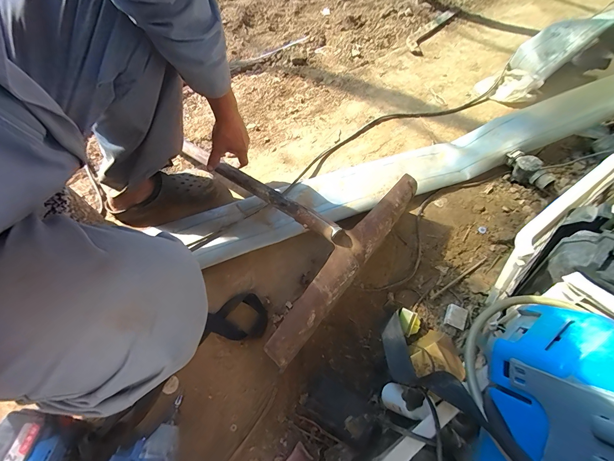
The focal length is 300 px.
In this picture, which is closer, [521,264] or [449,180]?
[521,264]

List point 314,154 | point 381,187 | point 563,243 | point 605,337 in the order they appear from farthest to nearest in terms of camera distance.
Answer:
point 314,154 > point 381,187 > point 563,243 > point 605,337

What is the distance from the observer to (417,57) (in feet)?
3.81

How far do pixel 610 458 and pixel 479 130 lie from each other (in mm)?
820

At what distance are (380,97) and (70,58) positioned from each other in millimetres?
851

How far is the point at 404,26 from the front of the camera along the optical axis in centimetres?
130.5

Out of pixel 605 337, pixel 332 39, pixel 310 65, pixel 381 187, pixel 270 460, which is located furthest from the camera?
pixel 332 39

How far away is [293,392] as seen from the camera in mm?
549

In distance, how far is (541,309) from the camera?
0.34 m

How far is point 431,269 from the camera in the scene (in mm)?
699

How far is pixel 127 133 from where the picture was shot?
0.56 metres

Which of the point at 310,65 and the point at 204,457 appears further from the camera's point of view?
the point at 310,65

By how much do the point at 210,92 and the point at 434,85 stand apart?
34.98 inches

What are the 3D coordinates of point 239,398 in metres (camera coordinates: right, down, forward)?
(-0.124, 0.310, 0.547)

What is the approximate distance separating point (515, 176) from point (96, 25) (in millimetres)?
950

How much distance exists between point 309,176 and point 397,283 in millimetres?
353

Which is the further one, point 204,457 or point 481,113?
point 481,113

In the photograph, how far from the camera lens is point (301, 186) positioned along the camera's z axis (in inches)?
29.83

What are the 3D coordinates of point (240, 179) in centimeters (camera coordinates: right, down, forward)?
(-15.2, -11.5, 67.3)

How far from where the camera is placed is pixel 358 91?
3.358 feet

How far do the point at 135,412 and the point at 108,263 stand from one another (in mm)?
439

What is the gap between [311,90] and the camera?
3.328 feet

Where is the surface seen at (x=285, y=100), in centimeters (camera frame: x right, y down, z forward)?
(-7.1, -43.2, 98.8)
